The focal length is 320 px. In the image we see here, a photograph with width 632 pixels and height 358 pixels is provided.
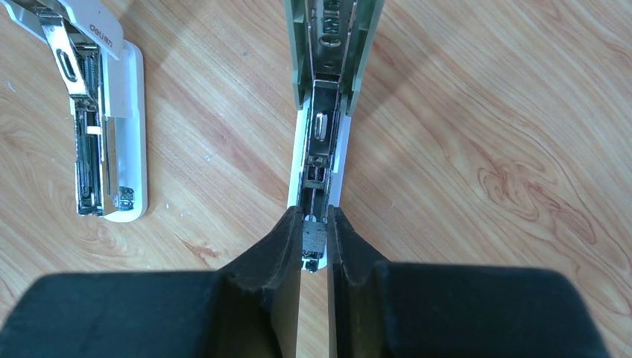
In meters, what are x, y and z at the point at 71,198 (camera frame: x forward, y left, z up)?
(0.201, 0.153, -0.013)

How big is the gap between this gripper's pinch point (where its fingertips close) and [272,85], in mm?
81

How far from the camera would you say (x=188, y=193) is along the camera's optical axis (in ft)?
0.645

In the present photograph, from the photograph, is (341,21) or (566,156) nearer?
(341,21)

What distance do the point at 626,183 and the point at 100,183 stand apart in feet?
0.964

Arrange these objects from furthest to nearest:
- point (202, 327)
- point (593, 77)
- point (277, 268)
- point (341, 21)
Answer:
1. point (593, 77)
2. point (341, 21)
3. point (277, 268)
4. point (202, 327)

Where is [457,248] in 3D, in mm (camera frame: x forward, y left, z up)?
(193, -88, -43)

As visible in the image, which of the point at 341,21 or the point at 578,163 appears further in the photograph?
the point at 578,163

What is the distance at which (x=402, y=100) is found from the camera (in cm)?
18.2

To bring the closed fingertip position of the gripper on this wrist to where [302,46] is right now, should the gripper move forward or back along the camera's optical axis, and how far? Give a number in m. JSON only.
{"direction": "back", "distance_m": 0.037}

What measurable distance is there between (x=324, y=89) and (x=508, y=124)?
115 millimetres

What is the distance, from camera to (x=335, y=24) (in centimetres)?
10.3

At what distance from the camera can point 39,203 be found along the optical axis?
20.2 centimetres

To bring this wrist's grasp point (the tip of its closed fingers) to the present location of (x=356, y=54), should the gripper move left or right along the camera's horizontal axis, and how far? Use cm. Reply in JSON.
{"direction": "right", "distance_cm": 2.2}

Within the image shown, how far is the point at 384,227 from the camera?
19.4 cm

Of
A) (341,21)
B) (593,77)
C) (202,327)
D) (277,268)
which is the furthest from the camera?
(593,77)

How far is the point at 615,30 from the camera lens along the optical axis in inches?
6.72

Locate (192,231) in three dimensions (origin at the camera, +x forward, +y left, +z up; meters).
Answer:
(0.200, 0.075, -0.034)

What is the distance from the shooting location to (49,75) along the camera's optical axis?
0.190 metres

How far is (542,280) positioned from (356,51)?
3.94 inches

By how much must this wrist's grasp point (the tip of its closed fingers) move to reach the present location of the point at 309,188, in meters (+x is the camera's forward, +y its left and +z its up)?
(0.012, -0.004, 0.013)

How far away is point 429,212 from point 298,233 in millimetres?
104

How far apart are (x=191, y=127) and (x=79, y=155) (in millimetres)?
58

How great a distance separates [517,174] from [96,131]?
23.3 cm

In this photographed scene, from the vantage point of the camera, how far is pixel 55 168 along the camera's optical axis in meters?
0.198

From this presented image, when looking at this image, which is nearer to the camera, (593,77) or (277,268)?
(277,268)

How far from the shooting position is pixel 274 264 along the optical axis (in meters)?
0.082
